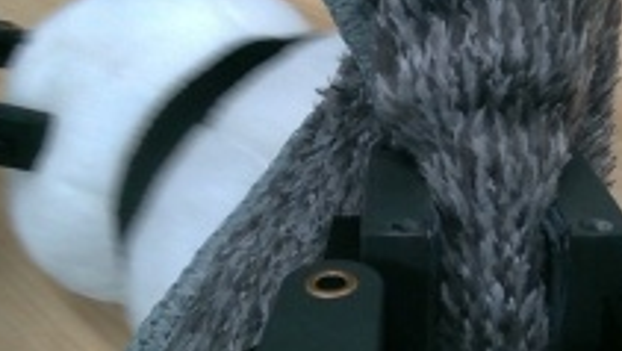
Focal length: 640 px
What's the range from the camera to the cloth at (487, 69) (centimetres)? 7.8
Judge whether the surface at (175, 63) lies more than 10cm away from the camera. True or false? true
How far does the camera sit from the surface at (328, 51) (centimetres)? 21.3
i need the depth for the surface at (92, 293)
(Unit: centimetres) 27.2
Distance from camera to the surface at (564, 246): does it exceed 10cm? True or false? false
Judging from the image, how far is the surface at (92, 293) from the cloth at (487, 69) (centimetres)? 22.9
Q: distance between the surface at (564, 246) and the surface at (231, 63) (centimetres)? 16.7
